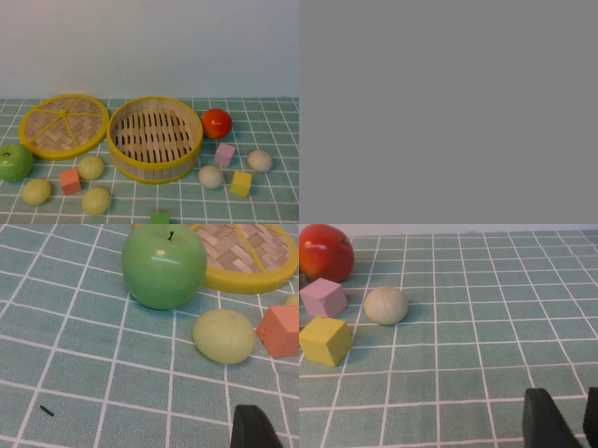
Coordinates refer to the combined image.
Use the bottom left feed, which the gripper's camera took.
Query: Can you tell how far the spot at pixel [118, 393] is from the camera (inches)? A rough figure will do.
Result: 10 in from the camera.
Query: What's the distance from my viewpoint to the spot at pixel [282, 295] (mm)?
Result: Its depth is about 399 mm.
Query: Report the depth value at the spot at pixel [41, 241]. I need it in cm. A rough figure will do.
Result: About 37 cm.
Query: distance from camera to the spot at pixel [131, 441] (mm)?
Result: Maybe 227 mm.
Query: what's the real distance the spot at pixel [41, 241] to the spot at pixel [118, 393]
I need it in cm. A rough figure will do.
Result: roughly 21 cm
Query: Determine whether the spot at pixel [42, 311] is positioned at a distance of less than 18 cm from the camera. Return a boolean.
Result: false
